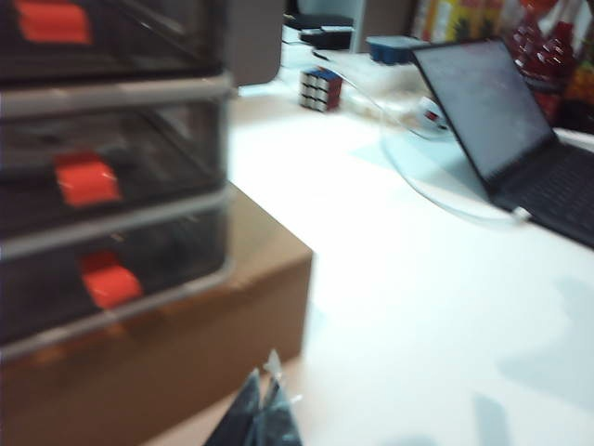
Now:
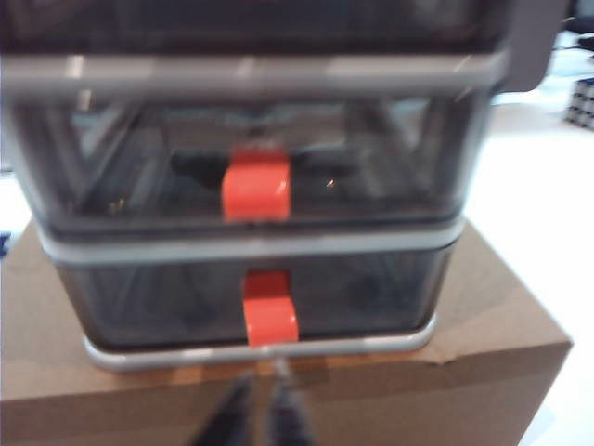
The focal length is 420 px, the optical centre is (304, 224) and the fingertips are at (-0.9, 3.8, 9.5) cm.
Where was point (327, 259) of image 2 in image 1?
[140, 232]
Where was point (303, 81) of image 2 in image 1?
[102, 100]
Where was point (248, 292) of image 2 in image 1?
[86, 269]
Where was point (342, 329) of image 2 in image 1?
[166, 282]
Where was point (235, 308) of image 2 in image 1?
[76, 287]
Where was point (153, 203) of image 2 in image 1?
out of view
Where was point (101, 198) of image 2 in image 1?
out of view
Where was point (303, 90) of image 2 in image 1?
[103, 106]
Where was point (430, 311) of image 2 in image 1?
[224, 254]
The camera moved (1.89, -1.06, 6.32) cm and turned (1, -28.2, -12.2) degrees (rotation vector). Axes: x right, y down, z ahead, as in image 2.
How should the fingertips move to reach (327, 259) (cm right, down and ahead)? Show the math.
Match in image 1: (140, 232)
Lens distortion: small
With the camera's turn undone = (140, 232) rotated by (-1, 28.2, 12.2) degrees = (354, 227)
Shift in y = 227 - 259 = -32 px
Pixels from centre = 227 - 224 = 3 px
Depth = (focal length * move down - pixels from centre * move ahead) / shift = (420 * (-1.06) - 3 * 6.32) / (-32) = (-445.2 - 18.96) / (-32) = -464.16 / (-32) = 14.5 cm
Right of the camera = (x - centre x) * depth / focal length = (327 - 304) * 14.5 / 420 = 0.8 cm
Down from the camera = (y - centre y) * depth / focal length = (259 - 224) * 14.5 / 420 = 1.2 cm
From the fingertips = (right, down, depth) - fingertips = (0.8, 1.2, 14.5) - (-0.9, 3.8, 9.5) = (1.7, -2.6, 5.0) cm
Would the fingertips close on that exact spot? no
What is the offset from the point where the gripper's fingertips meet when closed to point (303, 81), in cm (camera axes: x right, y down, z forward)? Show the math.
Match in image 1: (102, 100)
Lens distortion: small
With the camera's turn undone = (102, 100) rotated by (-1, 28.2, 12.2) degrees = (348, 103)
Shift in x = 348 - 303 = 45 px
Pixels from centre = 348 - 304 = 44 px
Depth = (focal length * move right - pixels from centre * move ahead) / shift = (420 * 1.89 - 44 * 6.32) / 45 = (793.8 - 278.08) / 45 = 515.72 / 45 = 11.5 cm
Right of the camera = (x - centre x) * depth / focal length = (303 - 304) * 11.5 / 420 = 0.0 cm
Down from the camera = (y - centre y) * depth / focal length = (81 - 224) * 11.5 / 420 = -3.9 cm
From the fingertips = (right, down, depth) - fingertips = (0.0, -3.9, 11.5) - (-0.9, 3.8, 9.5) = (0.9, -7.7, 2.0) cm
Would the fingertips close on that exact spot? no
